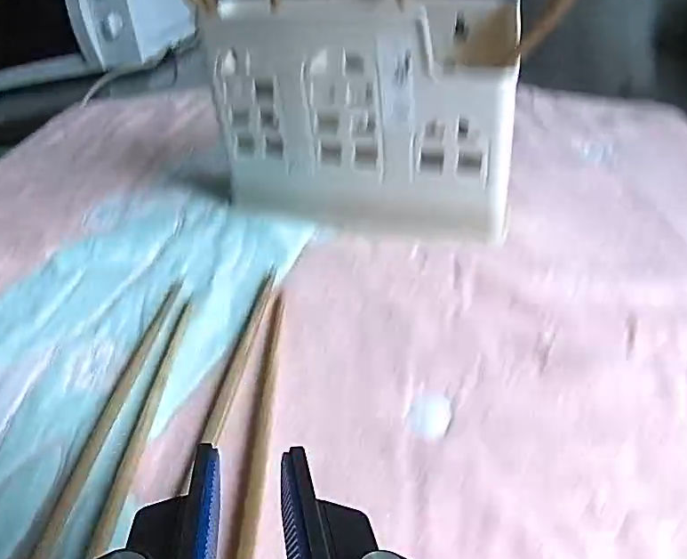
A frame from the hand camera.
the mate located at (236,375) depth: 10.0 inches
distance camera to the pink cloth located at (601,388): 9.4 inches
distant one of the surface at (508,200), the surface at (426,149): The surface at (508,200)
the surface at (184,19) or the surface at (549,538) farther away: The surface at (184,19)
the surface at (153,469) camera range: 8.5 inches
